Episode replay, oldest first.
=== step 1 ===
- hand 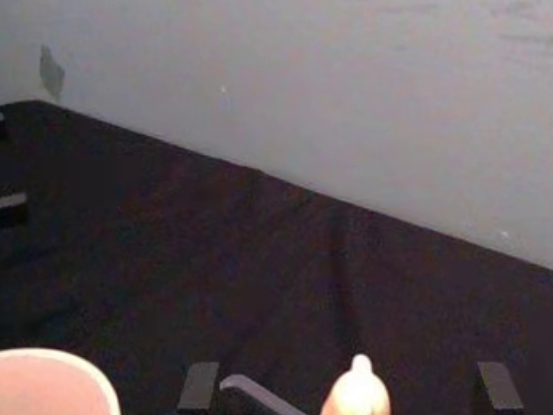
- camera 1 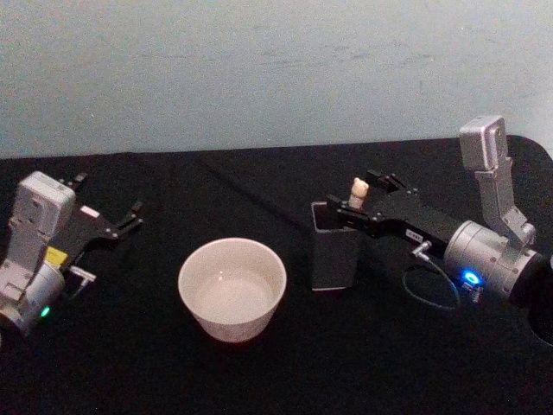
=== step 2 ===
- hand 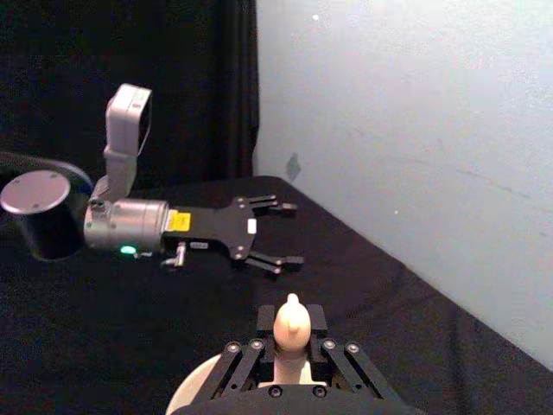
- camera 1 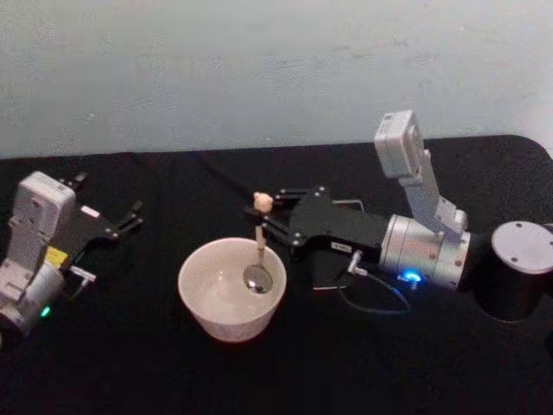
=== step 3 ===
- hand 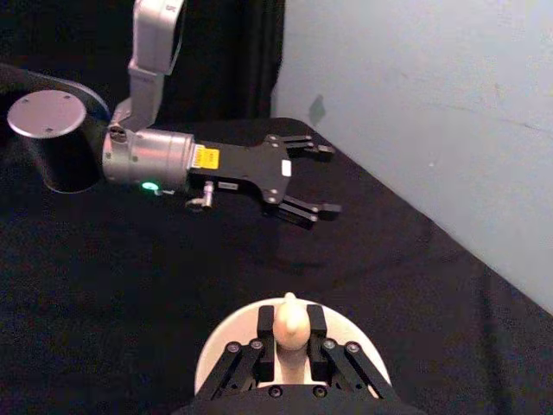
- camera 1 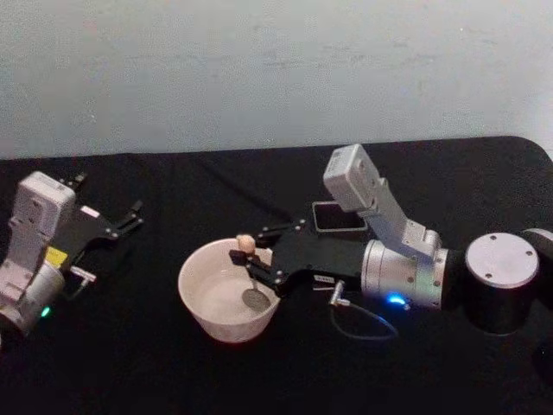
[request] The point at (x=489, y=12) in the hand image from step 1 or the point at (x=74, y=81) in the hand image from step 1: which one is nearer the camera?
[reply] Of the point at (x=489, y=12) in the hand image from step 1 and the point at (x=74, y=81) in the hand image from step 1, the one in front from the camera's view is the point at (x=489, y=12) in the hand image from step 1.
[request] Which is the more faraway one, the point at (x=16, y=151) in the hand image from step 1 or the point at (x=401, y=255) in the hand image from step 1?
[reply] In terms of distance to the camera, between the point at (x=16, y=151) in the hand image from step 1 and the point at (x=401, y=255) in the hand image from step 1 the larger belongs to the point at (x=16, y=151) in the hand image from step 1.
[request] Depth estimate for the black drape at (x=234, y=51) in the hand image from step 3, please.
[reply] The image puts the black drape at (x=234, y=51) in the hand image from step 3 at a depth of 33.3 inches.
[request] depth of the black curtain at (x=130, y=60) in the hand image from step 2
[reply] The black curtain at (x=130, y=60) in the hand image from step 2 is at a depth of 31.0 inches.
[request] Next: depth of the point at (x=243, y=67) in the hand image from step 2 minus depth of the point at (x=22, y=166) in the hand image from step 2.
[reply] The depth of the point at (x=243, y=67) in the hand image from step 2 exceeds that of the point at (x=22, y=166) in the hand image from step 2 by 21.3 inches.
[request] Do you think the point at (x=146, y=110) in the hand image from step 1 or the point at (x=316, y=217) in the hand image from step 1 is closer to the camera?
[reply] Between the point at (x=146, y=110) in the hand image from step 1 and the point at (x=316, y=217) in the hand image from step 1, the one closer to the camera is the point at (x=316, y=217) in the hand image from step 1.
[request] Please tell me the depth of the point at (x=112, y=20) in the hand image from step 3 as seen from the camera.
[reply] The image puts the point at (x=112, y=20) in the hand image from step 3 at a depth of 28.0 inches.
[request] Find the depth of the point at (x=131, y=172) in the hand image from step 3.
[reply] From where the picture was taken, the point at (x=131, y=172) in the hand image from step 3 is about 11.8 inches away.
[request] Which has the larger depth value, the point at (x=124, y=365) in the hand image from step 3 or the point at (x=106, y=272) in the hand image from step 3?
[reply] Of the pair the point at (x=124, y=365) in the hand image from step 3 and the point at (x=106, y=272) in the hand image from step 3, the one farther out is the point at (x=106, y=272) in the hand image from step 3.
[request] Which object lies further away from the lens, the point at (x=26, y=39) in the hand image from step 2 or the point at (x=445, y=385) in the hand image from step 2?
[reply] Of the pair the point at (x=26, y=39) in the hand image from step 2 and the point at (x=445, y=385) in the hand image from step 2, the one farther out is the point at (x=26, y=39) in the hand image from step 2.
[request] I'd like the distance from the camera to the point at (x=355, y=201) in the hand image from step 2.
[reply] The z-distance from the camera to the point at (x=355, y=201) in the hand image from step 2 is 25.2 inches.
